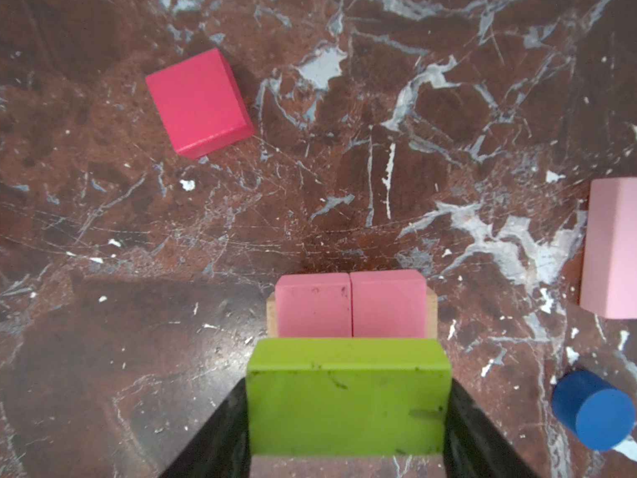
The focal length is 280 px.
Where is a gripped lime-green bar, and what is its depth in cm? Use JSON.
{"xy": [342, 397], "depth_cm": 8.2}
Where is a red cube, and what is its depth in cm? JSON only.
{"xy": [194, 91], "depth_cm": 11.1}
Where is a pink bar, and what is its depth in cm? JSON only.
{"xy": [633, 207], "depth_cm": 12.4}
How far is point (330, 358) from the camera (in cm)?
8.5
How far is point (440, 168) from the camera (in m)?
0.133
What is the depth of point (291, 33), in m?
0.124
